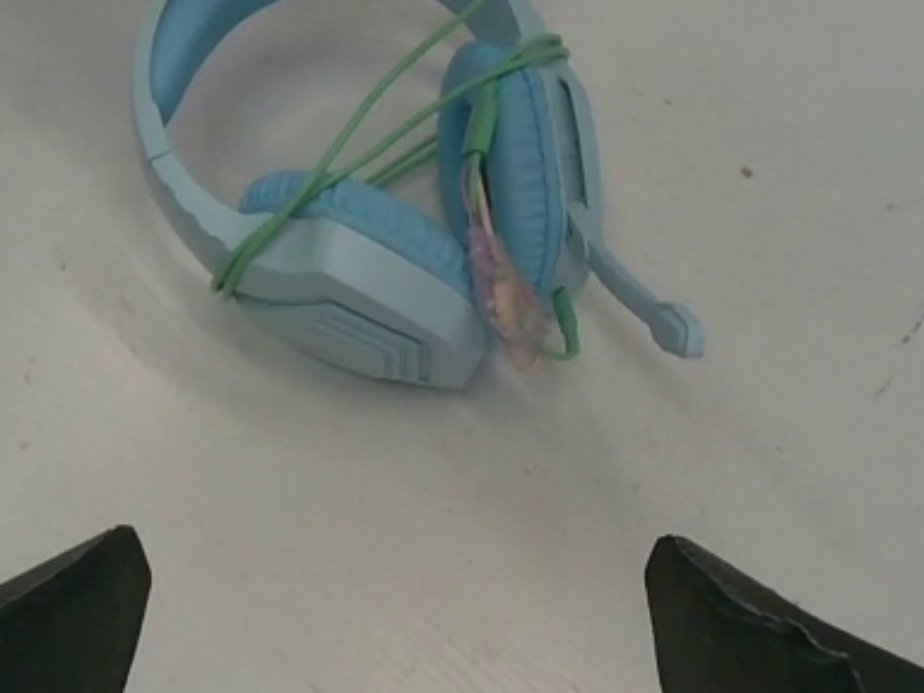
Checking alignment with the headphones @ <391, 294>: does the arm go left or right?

left

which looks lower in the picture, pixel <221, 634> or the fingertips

pixel <221, 634>

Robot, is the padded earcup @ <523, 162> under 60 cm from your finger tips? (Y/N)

Y

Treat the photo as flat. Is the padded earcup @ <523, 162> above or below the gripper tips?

above

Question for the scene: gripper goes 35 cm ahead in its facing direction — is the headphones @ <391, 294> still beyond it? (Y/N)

N

